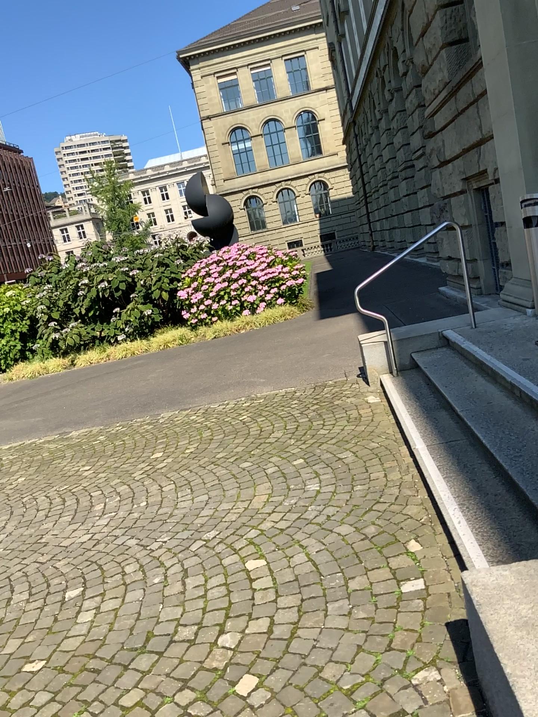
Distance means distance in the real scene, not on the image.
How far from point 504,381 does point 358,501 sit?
138 centimetres

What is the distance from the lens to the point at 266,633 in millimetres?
2412

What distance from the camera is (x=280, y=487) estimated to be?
12.7 feet

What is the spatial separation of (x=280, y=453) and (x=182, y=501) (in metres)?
0.89

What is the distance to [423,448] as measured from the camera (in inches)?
150

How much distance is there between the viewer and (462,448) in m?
3.57

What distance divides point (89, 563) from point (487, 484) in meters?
2.17

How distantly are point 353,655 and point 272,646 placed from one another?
1.10 feet

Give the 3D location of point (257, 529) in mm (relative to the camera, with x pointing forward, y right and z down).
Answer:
(3350, -55, 1002)

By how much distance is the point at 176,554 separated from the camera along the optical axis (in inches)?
127

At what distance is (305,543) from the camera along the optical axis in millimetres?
3082

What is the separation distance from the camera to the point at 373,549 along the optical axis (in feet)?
9.43

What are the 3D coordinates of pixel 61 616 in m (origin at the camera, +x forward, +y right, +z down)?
(2.85, -0.98, 1.27)

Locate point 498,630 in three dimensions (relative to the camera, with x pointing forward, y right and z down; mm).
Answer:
(1543, 597, 722)

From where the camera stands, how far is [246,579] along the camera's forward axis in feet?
9.34

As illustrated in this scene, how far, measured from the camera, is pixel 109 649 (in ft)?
8.27
